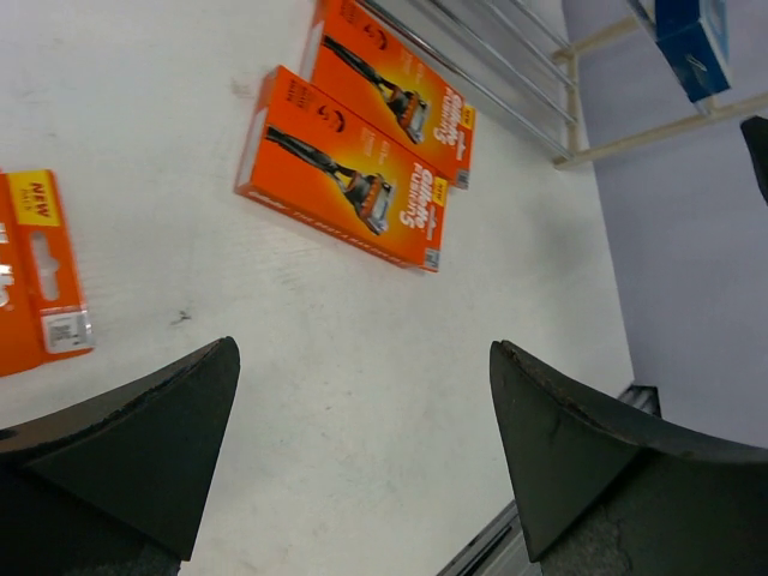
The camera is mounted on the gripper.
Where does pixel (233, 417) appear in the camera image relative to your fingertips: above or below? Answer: below
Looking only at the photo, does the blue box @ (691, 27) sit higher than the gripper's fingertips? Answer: yes
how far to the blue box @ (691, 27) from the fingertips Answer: 42.0 cm
